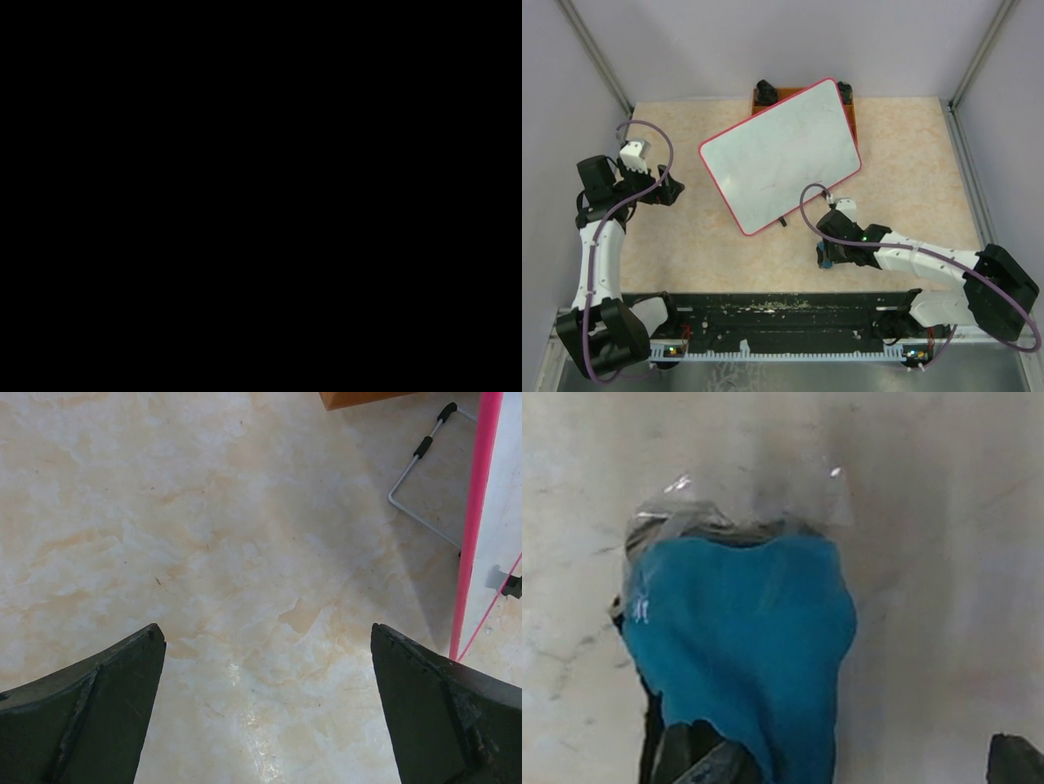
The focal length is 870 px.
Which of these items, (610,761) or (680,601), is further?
(610,761)

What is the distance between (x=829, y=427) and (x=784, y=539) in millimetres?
26

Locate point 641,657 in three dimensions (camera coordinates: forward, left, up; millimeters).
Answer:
(143, 22, -11)

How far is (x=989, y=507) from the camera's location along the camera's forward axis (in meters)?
0.157

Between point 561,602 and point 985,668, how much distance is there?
0.282 feet

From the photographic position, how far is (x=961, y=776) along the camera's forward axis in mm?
173

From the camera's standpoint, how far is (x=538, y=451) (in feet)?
0.568

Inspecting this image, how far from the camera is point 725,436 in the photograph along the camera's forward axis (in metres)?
0.164

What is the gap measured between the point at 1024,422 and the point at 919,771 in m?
0.073

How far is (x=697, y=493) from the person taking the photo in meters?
0.169

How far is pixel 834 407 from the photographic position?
15.8 centimetres

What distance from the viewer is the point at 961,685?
168 mm

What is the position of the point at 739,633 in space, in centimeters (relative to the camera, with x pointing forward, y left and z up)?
(14.3, 0.7, -0.7)

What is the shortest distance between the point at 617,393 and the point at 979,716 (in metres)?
0.092

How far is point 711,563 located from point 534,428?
5.2 cm

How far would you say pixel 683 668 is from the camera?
0.142 meters

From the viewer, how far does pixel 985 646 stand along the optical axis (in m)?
0.164

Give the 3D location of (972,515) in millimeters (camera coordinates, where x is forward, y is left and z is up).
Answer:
(158, -35, 13)

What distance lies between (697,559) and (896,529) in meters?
0.040
